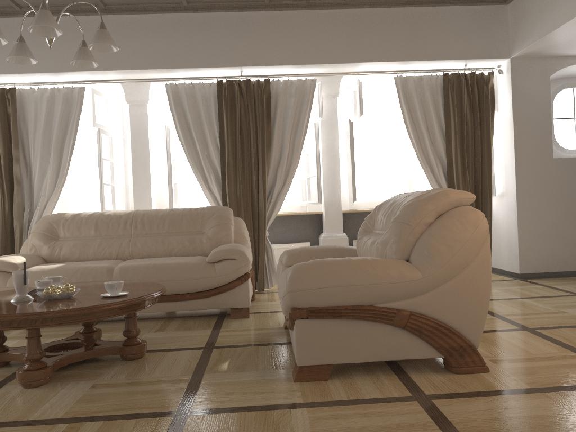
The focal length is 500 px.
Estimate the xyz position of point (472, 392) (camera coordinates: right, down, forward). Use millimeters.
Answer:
(791, 755, 2136)

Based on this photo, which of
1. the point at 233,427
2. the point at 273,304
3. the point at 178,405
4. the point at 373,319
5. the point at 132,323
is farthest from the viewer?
the point at 273,304

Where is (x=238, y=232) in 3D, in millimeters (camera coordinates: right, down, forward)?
(-453, 151, 4537)

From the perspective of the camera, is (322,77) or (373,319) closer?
(373,319)

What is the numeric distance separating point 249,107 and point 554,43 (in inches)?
118

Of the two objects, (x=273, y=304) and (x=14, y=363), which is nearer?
(x=14, y=363)

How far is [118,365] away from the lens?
2762 millimetres

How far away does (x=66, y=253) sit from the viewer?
4285mm

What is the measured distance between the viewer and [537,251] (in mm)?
5202

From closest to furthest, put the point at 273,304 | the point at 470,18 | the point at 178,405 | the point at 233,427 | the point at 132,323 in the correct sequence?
the point at 233,427 → the point at 178,405 → the point at 132,323 → the point at 273,304 → the point at 470,18

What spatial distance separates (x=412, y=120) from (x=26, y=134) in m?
4.02

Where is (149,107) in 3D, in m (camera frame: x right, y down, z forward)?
(-1.56, -1.23, 5.65)

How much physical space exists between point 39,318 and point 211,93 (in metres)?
3.36

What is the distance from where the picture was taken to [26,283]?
2703mm

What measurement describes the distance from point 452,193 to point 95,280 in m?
2.42

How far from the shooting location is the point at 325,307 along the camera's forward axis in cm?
234

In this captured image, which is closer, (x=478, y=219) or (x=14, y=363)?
(x=478, y=219)

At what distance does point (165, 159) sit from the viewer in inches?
232

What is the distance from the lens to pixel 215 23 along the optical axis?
503 cm

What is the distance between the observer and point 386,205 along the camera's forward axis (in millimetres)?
3133

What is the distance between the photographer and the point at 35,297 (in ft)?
9.17

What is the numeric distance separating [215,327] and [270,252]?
170 centimetres

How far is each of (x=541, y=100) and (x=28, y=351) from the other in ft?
16.8
